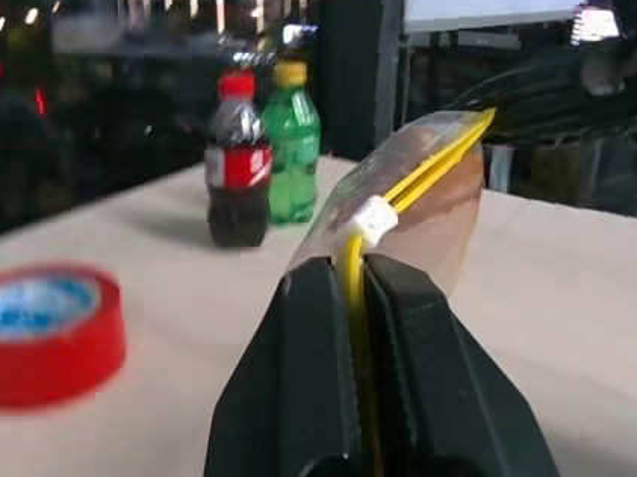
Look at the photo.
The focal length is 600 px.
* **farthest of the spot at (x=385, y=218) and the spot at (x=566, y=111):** the spot at (x=566, y=111)
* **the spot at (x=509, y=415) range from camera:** 6.4 cm
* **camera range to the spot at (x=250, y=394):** 6.7 cm
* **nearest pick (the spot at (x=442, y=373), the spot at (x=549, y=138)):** the spot at (x=442, y=373)
